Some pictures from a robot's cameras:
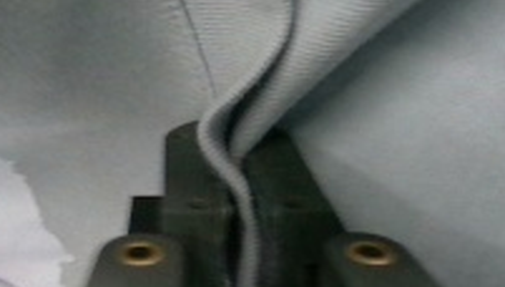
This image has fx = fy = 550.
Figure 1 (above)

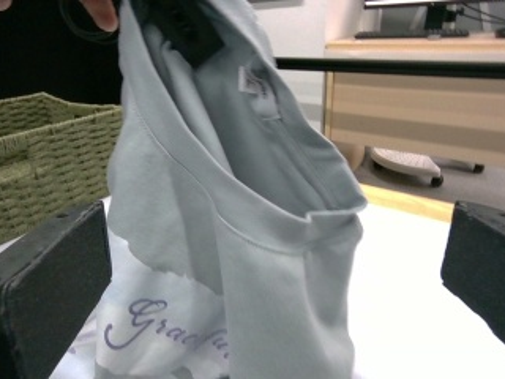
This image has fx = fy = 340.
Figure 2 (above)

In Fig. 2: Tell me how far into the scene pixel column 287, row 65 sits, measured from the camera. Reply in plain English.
From where the picture was taken, pixel column 287, row 65 is about 1.176 meters away.
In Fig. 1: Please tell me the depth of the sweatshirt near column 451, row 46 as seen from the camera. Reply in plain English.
The z-distance from the camera to the sweatshirt near column 451, row 46 is 0.090 meters.
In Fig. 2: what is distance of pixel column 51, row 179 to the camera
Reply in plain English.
The distance from the camera to pixel column 51, row 179 is 0.414 meters.
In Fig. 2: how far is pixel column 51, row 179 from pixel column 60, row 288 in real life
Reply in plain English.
The distance from pixel column 60, row 288 to pixel column 51, row 179 is 0.404 meters.
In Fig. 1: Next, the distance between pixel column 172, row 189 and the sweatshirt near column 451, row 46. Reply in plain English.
In the real scene, pixel column 172, row 189 and the sweatshirt near column 451, row 46 are separated by 0.049 meters, point to point.
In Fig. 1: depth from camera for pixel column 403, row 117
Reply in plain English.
The depth of pixel column 403, row 117 is 0.094 meters.
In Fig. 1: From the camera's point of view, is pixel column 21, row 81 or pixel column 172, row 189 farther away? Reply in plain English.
Comparing how far pixel column 172, row 189 and pixel column 21, row 81 are from the camera, the farther is pixel column 21, row 81.
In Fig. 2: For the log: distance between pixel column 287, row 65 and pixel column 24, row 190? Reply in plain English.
From pixel column 287, row 65 to pixel column 24, row 190 it is 0.971 meters.
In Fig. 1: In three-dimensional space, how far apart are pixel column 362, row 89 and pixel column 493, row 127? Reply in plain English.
Going straight from pixel column 362, row 89 to pixel column 493, row 127 covers 0.021 meters.
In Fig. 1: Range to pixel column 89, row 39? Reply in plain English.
The z-distance from the camera to pixel column 89, row 39 is 0.105 meters.
